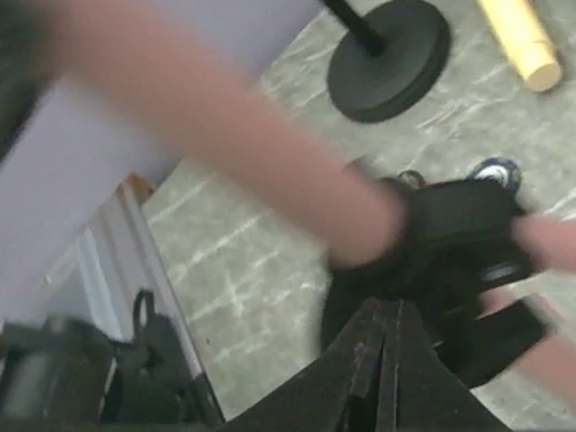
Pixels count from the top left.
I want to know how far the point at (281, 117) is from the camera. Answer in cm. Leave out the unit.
13.1

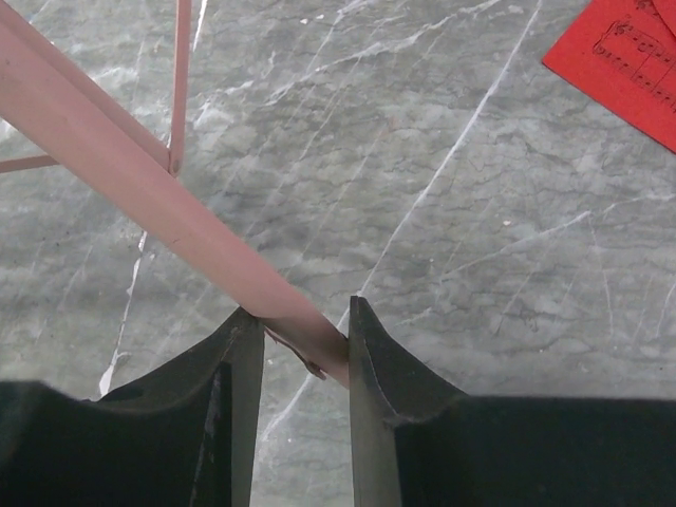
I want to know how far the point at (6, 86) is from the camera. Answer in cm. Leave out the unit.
8.3

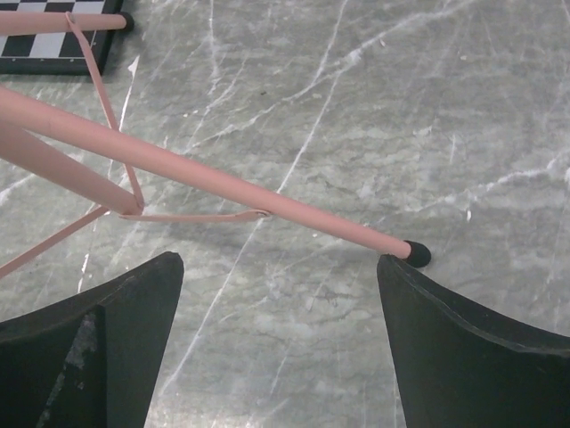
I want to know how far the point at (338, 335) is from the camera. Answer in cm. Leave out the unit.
31.0

